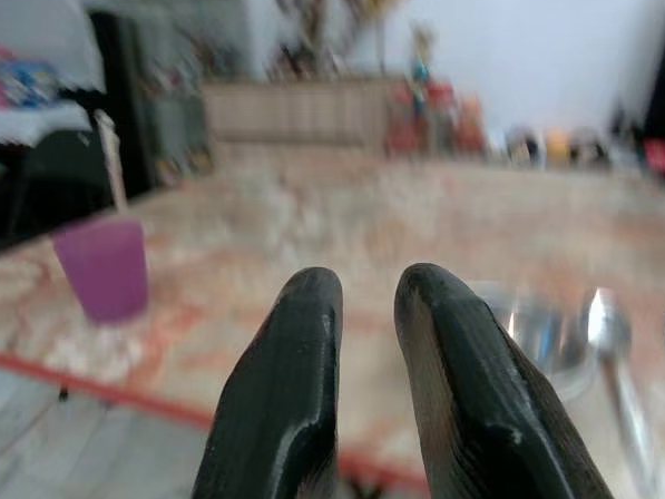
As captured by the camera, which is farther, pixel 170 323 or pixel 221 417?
pixel 170 323

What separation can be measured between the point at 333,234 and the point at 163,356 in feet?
1.086

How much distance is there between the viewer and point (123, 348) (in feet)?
1.300

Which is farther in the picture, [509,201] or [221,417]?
[509,201]

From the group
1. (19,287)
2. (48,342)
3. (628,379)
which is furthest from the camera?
(19,287)

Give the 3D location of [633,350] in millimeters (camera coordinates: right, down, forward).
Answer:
(255, 86, 379)

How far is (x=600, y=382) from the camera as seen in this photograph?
340 millimetres

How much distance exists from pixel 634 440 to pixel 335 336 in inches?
12.23

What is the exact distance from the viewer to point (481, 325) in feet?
0.232

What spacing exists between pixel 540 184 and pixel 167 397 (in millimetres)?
863

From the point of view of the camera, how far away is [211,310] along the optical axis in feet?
1.493

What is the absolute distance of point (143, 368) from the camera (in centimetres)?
37.0

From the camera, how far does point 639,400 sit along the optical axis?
323mm

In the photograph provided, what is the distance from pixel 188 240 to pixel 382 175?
1.705 feet

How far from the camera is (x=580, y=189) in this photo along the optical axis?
2.996 ft

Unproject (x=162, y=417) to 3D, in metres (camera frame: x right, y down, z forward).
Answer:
(-0.123, 0.121, 0.326)

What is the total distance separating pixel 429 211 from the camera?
2.552 ft

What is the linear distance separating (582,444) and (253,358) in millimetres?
47

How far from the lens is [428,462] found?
2.98 inches

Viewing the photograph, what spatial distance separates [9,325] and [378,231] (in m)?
0.459

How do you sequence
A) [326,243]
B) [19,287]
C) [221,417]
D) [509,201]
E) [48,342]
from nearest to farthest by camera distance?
[221,417]
[48,342]
[19,287]
[326,243]
[509,201]

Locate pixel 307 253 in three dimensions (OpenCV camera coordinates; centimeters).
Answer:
(-3.1, 0.6, 59.0)

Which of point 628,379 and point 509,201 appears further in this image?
point 509,201
